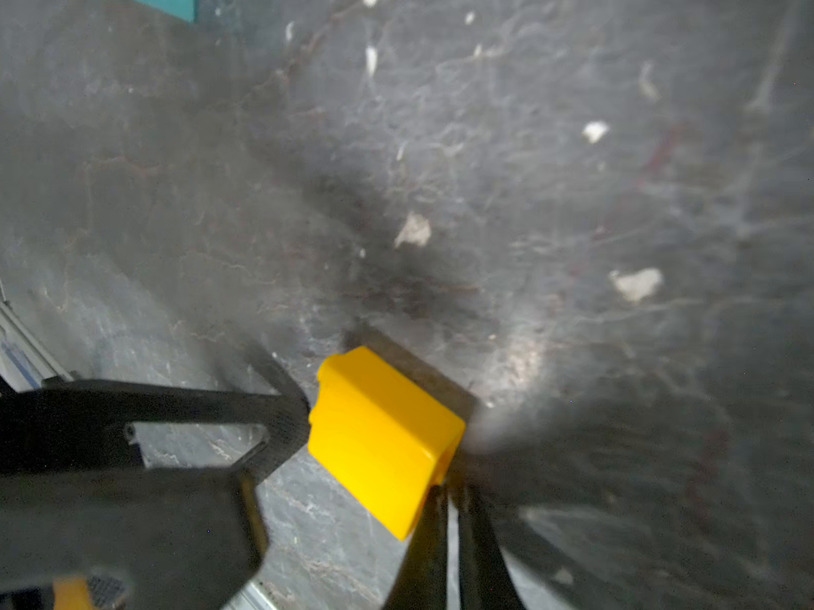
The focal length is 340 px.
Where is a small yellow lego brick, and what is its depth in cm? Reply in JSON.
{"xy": [385, 437], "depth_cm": 8.6}
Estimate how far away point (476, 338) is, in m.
0.084
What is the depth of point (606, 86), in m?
0.060
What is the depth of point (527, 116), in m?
0.068
